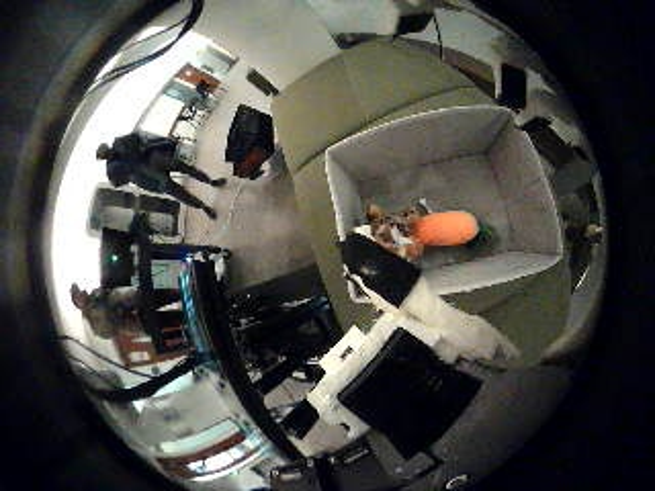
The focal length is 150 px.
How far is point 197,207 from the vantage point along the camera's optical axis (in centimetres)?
151.2

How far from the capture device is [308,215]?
46.5 cm

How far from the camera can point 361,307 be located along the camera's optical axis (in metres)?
0.366

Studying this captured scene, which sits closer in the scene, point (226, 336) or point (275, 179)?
point (226, 336)

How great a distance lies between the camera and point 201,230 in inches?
76.66

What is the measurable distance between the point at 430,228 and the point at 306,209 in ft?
1.150

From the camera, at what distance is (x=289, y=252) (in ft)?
3.632

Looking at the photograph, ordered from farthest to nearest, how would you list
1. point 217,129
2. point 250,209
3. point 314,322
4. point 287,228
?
point 217,129 > point 250,209 > point 287,228 > point 314,322

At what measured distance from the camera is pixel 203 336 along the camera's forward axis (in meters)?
0.217

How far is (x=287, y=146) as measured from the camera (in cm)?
52.4

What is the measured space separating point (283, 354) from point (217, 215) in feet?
6.013

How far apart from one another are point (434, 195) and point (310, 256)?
0.850 metres

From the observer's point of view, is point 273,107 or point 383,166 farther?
point 273,107

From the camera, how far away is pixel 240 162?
3.104 feet

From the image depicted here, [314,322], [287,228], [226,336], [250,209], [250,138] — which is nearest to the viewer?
[226,336]

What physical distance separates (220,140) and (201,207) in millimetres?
1415

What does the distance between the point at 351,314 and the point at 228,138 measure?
4.720ft

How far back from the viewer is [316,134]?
0.457 metres

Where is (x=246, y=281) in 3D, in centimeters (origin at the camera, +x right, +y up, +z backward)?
(-76.3, -38.5, -132.5)

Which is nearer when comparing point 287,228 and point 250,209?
point 287,228

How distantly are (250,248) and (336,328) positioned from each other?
111.7 cm

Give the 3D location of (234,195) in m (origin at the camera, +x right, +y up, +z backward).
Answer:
(-1.041, 0.516, -1.518)

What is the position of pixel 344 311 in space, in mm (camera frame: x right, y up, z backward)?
(50, -194, -391)
